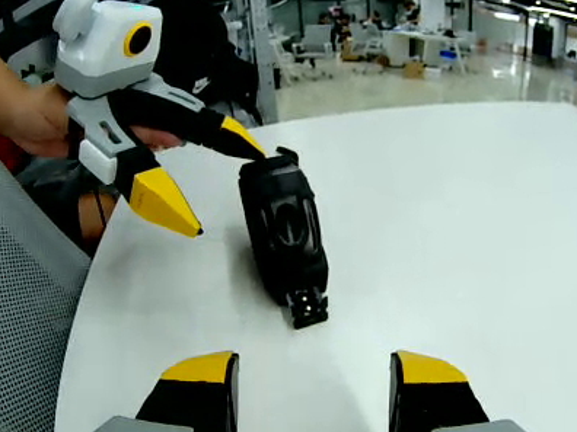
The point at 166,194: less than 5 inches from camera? no
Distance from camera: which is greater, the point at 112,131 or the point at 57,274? the point at 57,274
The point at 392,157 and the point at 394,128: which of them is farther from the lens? the point at 394,128
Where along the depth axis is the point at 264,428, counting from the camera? approximately 5.9 inches
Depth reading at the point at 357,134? approximately 19.1 inches
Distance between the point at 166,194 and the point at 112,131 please approximately 2.3 inches
